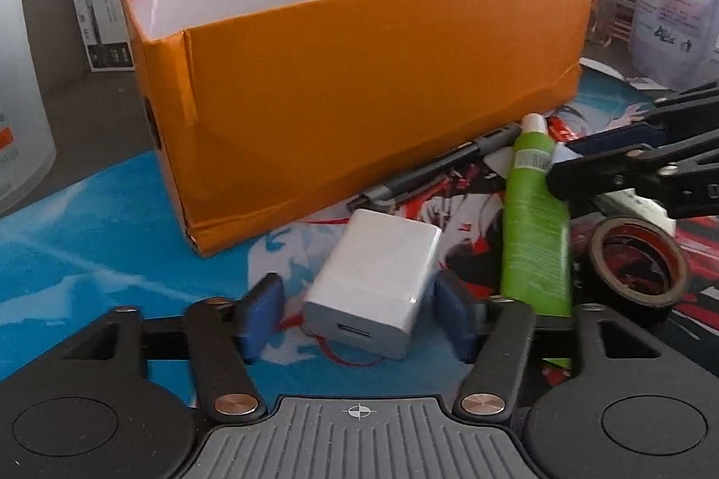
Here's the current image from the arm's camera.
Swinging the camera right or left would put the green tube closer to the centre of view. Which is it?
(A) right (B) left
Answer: A
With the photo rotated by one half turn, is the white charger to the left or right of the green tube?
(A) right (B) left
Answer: A
